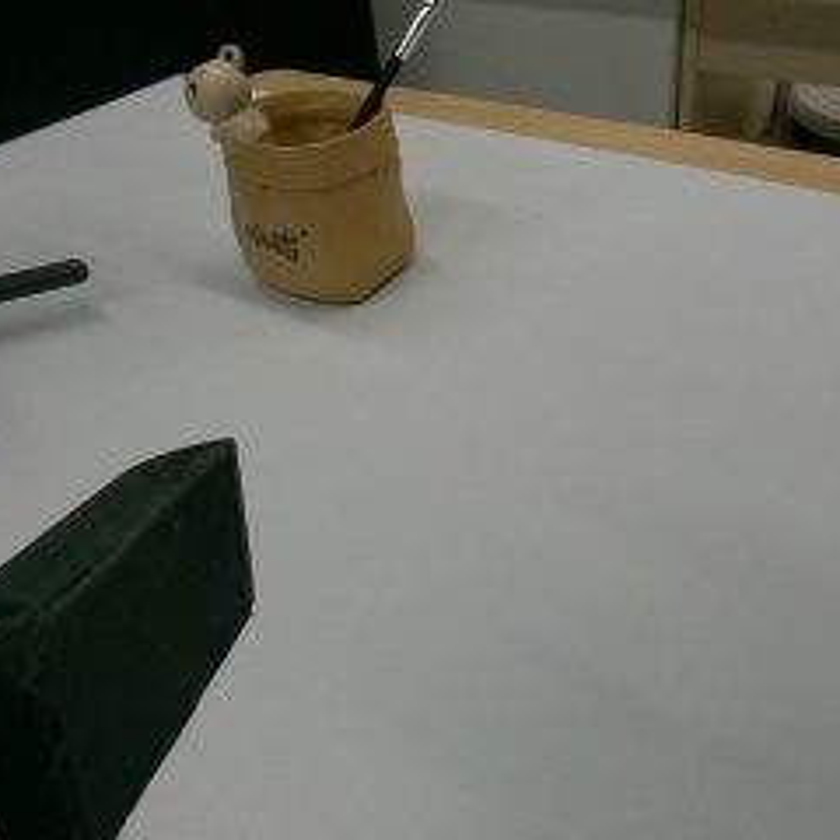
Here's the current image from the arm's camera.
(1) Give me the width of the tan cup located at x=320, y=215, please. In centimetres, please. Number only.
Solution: 7.7
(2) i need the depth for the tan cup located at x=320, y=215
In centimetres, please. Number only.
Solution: 32.5
